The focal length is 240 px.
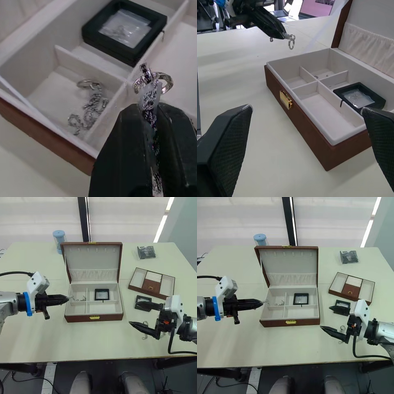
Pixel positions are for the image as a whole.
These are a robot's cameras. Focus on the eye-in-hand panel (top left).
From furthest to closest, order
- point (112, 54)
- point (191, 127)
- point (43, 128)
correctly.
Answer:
1. point (112, 54)
2. point (43, 128)
3. point (191, 127)

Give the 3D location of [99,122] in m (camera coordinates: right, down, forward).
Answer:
(0.001, 0.018, 0.185)

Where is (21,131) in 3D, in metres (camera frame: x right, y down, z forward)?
(-0.067, 0.029, 0.221)

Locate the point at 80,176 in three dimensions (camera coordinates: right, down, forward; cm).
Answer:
(-1.4, 6.1, 19.4)

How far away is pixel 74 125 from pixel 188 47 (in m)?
0.144

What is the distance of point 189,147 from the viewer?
66 millimetres

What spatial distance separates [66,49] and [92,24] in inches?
1.51

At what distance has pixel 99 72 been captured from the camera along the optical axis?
0.703 ft

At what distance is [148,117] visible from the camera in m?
0.089

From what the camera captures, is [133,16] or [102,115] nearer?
[102,115]

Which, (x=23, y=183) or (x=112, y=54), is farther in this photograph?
(x=112, y=54)

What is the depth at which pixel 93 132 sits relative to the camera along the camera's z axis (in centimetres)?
18.3

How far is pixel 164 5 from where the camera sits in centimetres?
27.8

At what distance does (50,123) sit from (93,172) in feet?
0.307

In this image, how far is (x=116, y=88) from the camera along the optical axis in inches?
8.40

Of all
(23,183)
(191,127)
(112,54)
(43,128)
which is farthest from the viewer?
(112,54)

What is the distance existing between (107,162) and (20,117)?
0.397ft

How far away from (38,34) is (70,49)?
43 mm

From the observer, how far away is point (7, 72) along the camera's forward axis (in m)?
0.196

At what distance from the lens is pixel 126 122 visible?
0.077 m

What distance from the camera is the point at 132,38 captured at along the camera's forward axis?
246mm

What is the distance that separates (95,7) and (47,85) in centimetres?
9.5

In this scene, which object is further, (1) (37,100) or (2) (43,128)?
(1) (37,100)
